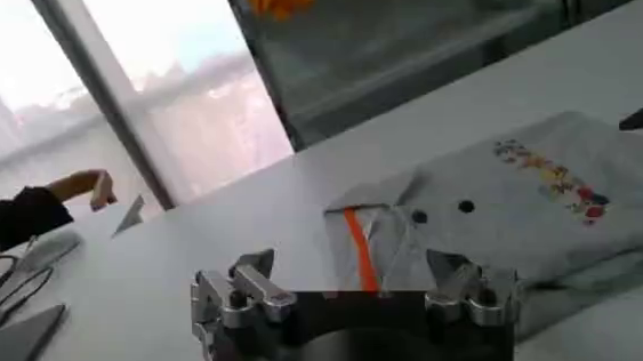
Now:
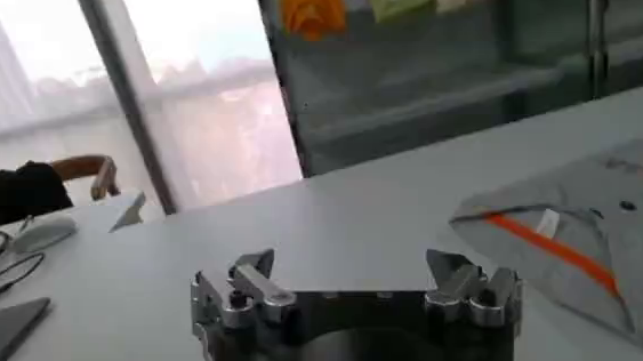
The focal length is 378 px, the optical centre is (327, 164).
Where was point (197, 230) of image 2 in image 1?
[196, 219]
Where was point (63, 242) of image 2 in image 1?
[69, 254]
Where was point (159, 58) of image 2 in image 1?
[138, 68]
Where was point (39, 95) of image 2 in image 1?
[23, 123]
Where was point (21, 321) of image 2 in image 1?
[38, 331]
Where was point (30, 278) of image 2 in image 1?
[42, 290]
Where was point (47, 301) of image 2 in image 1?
[62, 308]
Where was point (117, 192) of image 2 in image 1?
[115, 200]
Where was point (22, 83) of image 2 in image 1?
[3, 112]
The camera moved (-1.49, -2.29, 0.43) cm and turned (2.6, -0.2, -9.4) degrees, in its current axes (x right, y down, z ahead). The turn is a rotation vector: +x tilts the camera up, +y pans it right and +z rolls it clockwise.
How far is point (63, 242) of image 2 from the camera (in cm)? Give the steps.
In image 1: (69, 254)
Lens distortion: small
Corrected for the turn = (69, 254) rotated by (-2.6, 0.2, 9.4) degrees = (56, 228)
Disparity in y = 228 - 242 = -14 px
Pixels from centre = 228 - 164 = 64 px
Depth = (focal length * move down - pixels from centre * move ahead) / disparity = (378 * (-2.29) - 64 * 0.43) / (-14) = (-865.62 - 27.52) / (-14) = -893.14 / (-14) = 63.8 cm
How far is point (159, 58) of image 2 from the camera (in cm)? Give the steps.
In image 1: (138, 68)
Lens distortion: small
Corrected for the turn = (138, 68) rotated by (-2.6, 0.2, 9.4) degrees = (158, 57)
Disparity in x = 158 - 159 = -1 px, too small to triangulate
Depth by eye: about 164.6 cm
